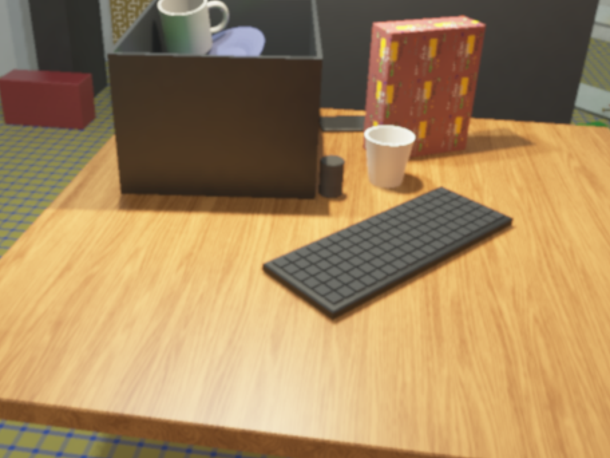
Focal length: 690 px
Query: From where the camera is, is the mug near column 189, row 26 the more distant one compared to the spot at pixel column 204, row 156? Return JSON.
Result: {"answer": true}
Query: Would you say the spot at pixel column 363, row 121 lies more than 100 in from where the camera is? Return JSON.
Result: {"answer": false}
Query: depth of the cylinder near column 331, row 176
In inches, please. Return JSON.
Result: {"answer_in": 41.1}
